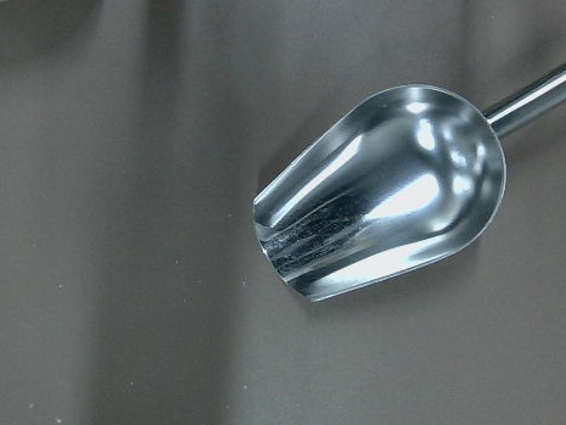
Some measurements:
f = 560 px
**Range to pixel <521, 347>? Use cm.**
~33.7 cm

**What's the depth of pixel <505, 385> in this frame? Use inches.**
~13.3 in

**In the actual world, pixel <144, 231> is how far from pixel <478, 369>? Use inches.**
~8.6 in

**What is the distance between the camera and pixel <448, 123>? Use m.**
~0.305 m

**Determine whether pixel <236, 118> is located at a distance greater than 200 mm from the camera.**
Yes

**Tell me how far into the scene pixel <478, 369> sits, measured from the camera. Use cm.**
~33.8 cm

